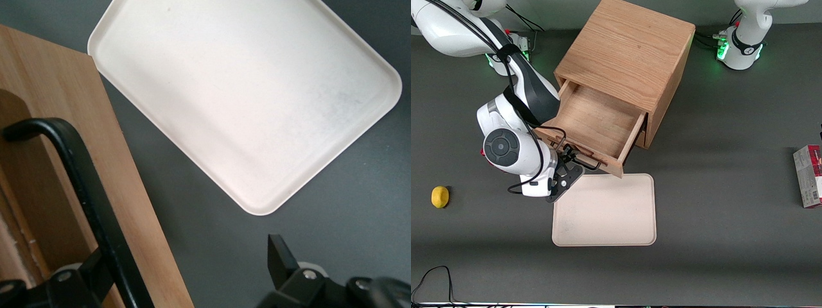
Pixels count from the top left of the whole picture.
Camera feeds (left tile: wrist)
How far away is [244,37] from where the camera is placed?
33.6cm

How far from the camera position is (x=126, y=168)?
210 millimetres

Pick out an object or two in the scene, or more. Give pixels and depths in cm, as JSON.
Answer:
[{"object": "cream tray", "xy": [257, 84], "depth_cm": 34.4}, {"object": "thin black handle", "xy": [84, 193], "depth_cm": 11.0}]

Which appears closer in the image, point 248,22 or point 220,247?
point 248,22

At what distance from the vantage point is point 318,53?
1.054 ft

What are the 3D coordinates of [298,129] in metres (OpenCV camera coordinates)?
(0.126, -0.035, 0.345)

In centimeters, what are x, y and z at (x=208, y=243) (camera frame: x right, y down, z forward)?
(0.0, 14.9, 41.3)

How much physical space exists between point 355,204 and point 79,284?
14.44 inches

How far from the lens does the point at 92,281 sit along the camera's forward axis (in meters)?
0.106

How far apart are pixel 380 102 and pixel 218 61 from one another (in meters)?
0.221

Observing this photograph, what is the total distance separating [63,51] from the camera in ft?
0.633

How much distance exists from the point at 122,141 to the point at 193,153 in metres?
0.172

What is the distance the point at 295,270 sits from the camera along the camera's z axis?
0.336 feet

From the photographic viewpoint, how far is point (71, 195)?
0.486 ft

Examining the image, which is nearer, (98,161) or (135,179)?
(98,161)

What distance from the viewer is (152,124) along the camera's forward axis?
15.34 inches

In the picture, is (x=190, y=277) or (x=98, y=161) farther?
(x=190, y=277)

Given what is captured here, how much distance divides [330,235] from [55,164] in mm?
370
